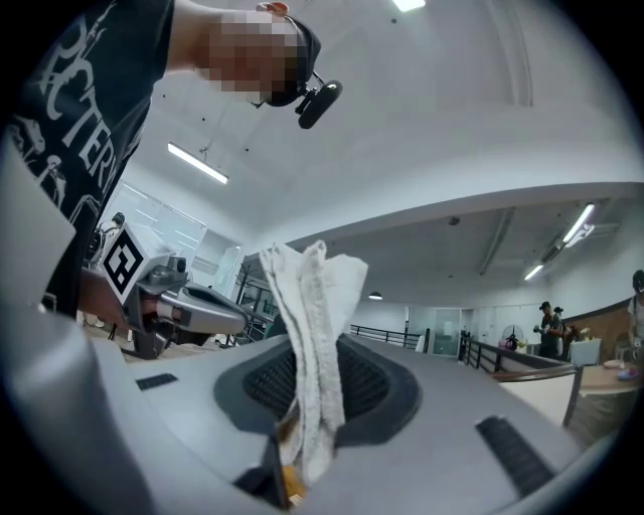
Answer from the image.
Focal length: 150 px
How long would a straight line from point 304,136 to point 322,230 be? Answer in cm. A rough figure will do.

Approximately 178cm

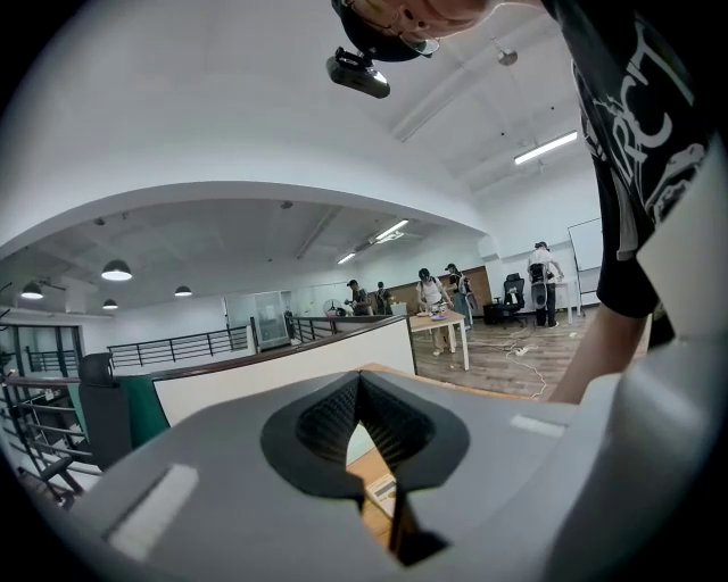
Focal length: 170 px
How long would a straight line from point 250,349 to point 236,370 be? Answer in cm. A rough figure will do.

Approximately 434cm

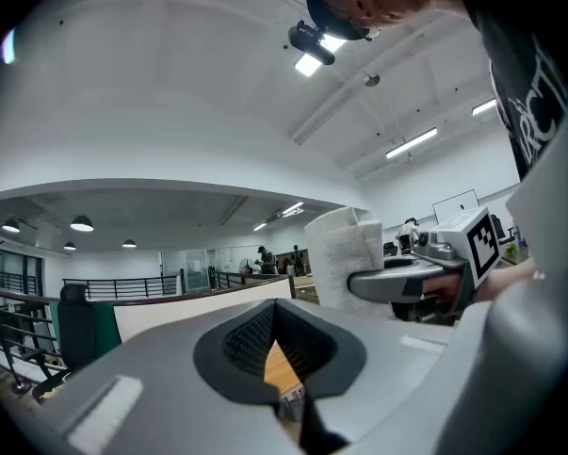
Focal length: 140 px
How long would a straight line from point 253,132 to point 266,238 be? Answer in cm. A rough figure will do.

Approximately 523cm

